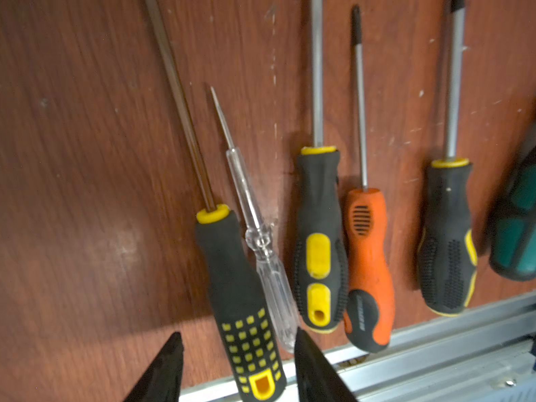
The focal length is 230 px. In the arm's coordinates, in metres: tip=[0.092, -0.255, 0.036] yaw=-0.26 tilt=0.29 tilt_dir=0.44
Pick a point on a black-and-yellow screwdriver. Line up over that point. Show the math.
Black-and-yellow screwdriver: pixel (237, 300)
Where the gripper would land: (236, 331)
Offset right in the picture ≈ 0.001 m
Offset up in the picture ≈ 0.014 m
Picture right, in the arm's axes = (cos(yaw), sin(yaw)) = (cos(-0.26), sin(-0.26)) = (0.966, -0.257)
Picture up, in the arm's axes = (-sin(yaw), cos(yaw)) = (0.257, 0.966)
Move = offset right * picture right + offset up * picture up = 0.001 * (0.966, -0.257) + 0.014 * (0.257, 0.966) = (0.005, 0.013) m
New position = tip + move = (0.092, -0.255) + (0.005, 0.013) = (0.097, -0.242) m
Length of the move = sqrt(0.005^2 + 0.013^2) = 0.014 m
Lined up already (within 0.02 m)? 0.014 < 0.02, so yes
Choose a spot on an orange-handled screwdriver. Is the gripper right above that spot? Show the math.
Orange-handled screwdriver: pixel (371, 295)
Where the gripper would land: (236, 331)
Offset right in the picture ≈ 0.069 m
Offset up in the picture ≈ 0.005 m
Picture right, in the arm's axes = (cos(yaw), sin(yaw)) = (cos(-0.26), sin(-0.26)) = (0.966, -0.257)
Picture up, in the arm's axes = (-sin(yaw), cos(yaw)) = (0.257, 0.966)
Move = offset right * picture right + offset up * picture up = 0.069 * (0.966, -0.257) + 0.005 * (0.257, 0.966) = (0.068, -0.013) m
New position = tip + move = (0.092, -0.255) + (0.068, -0.013) = (0.160, -0.268) m
Length of the move = sqrt(0.068^2 + (-0.013)^2) = 0.069 m
Lined up (within 0.02 m)? 0.069 >= 0.02, so no
